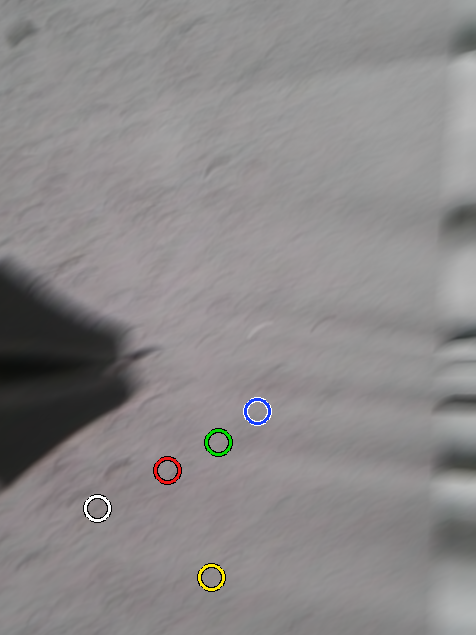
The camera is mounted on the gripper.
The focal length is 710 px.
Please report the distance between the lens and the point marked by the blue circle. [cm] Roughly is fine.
32cm
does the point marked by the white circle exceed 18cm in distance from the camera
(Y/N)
Y
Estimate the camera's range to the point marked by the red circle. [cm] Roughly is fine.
26cm
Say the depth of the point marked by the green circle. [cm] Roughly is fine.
29cm
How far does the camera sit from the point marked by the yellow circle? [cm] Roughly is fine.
28cm
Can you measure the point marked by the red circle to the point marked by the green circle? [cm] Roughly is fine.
4cm
